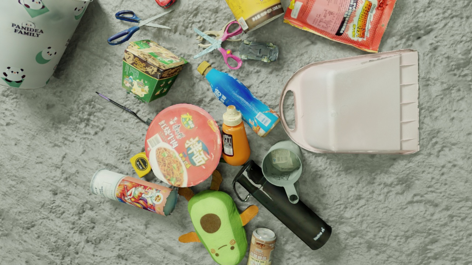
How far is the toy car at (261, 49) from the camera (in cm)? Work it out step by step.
Edge pixels: (239, 48), (278, 53)
True size across the view ≈ 8.8 cm
Size in pixels = √((278 − 239)² + (53 − 48)²) = 39 px
Focal length ≈ 340 px
Distance = focal length × true size ÷ size in pixels = 340 × 8.8 ÷ 39 = 76.7 cm
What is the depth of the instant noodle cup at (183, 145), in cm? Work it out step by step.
Edge pixels: (183, 103), (183, 187)
True size across the view ≈ 19.9 cm
Size in pixels = 187 − 103 = 84 px
Distance = focal length × true size ÷ size in pixels = 340 × 19.9 ÷ 84 = 80.5 cm
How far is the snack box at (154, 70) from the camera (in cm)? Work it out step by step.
Edge pixels: (166, 48), (134, 97)
True size across the view ≈ 13.4 cm
Size in pixels = √((166 − 134)² + (97 − 48)²) = 59 px
Distance = focal length × true size ÷ size in pixels = 340 × 13.4 ÷ 59 = 77.2 cm
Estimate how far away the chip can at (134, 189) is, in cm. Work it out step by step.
Edge pixels: (91, 178), (176, 203)
True size across the view ≈ 22.3 cm
Size in pixels = √((176 − 91)² + (203 − 178)²) = 89 px
Distance = focal length × true size ÷ size in pixels = 340 × 22.3 ÷ 89 = 85.2 cm
